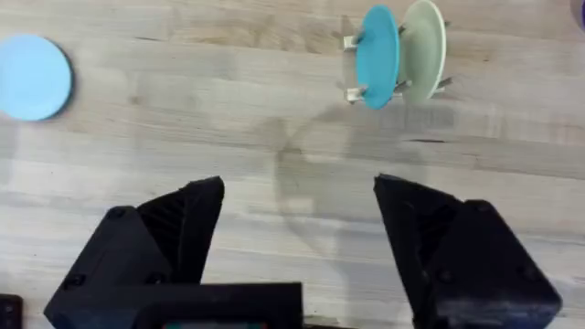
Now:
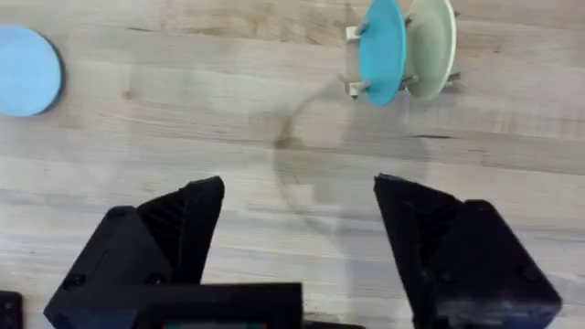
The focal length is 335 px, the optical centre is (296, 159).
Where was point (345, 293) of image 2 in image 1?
[343, 296]
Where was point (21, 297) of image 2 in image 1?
[22, 300]
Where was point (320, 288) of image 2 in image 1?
[319, 291]
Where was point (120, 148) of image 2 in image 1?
[125, 151]
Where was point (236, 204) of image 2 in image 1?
[236, 206]
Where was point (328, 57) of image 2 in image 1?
[327, 65]
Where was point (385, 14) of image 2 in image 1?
[380, 22]
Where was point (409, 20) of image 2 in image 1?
[403, 29]
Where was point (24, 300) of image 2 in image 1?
[24, 303]
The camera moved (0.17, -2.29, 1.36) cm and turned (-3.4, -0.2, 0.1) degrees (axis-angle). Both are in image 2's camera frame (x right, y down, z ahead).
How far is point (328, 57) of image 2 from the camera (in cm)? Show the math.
Same point in image 1: (327, 65)
Lens distortion: small
Without the rotation = (327, 65) rotated by (3.4, 0.2, -0.1) degrees = (329, 43)
Disparity in y = 43 − 57 = -14 px
Pixels from centre = 43 − 159 = -116 px
Depth = (focal length × move down − pixels from centre × move ahead) ÷ disparity = (335 × (-2.29) − (-116) × 1.36) ÷ (-14) = (-767.15 − (-157.76)) ÷ (-14) = -609.39 ÷ (-14) = 43.5 cm
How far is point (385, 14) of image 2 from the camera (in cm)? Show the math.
Same point in image 1: (380, 22)
Lens distortion: small
Without the rotation = (380, 22) rotated by (3.4, 0.2, -0.1) degrees = (383, -2)
Disparity in y = -2 − 14 = -16 px
Pixels from centre = -2 − 159 = -161 px
Depth = (focal length × move down − pixels from centre × move ahead) ÷ disparity = (335 × (-2.29) − (-161) × 1.36) ÷ (-16) = (-767.15 − (-218.96)) ÷ (-16) = -548.19 ÷ (-16) = 34.3 cm
